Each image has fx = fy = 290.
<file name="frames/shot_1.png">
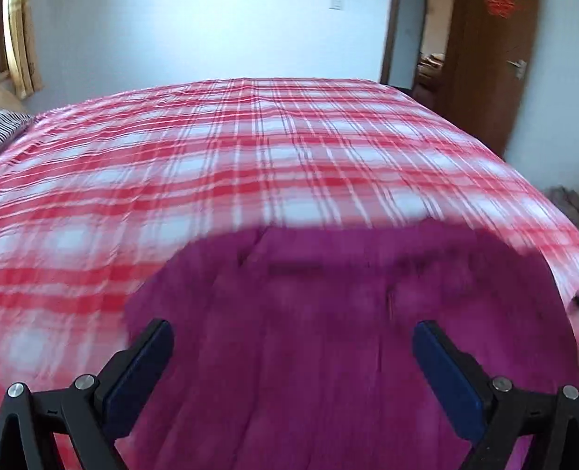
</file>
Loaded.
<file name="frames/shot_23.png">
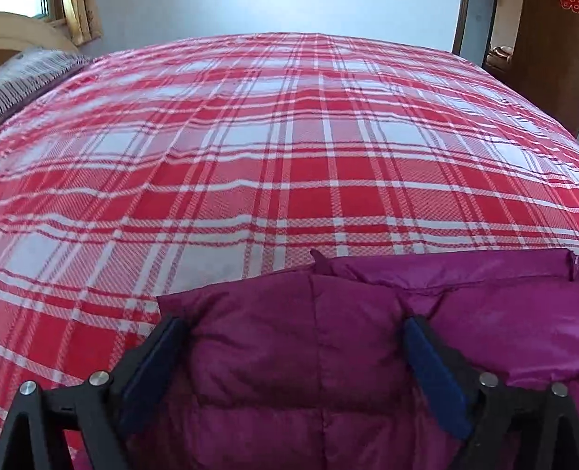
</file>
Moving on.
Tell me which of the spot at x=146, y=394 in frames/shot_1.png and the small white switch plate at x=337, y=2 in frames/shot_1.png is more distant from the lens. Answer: the small white switch plate at x=337, y=2 in frames/shot_1.png
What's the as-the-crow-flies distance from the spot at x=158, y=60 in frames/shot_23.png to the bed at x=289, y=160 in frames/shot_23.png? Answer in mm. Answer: 577 mm
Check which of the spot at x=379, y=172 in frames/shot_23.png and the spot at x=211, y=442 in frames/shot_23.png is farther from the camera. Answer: the spot at x=379, y=172 in frames/shot_23.png
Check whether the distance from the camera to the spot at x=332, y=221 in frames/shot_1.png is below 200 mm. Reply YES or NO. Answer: NO
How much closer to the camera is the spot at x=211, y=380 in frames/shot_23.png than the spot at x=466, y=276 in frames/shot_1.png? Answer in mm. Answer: 156 mm
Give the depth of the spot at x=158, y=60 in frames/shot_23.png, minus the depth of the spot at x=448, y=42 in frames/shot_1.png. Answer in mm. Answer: -1140 mm
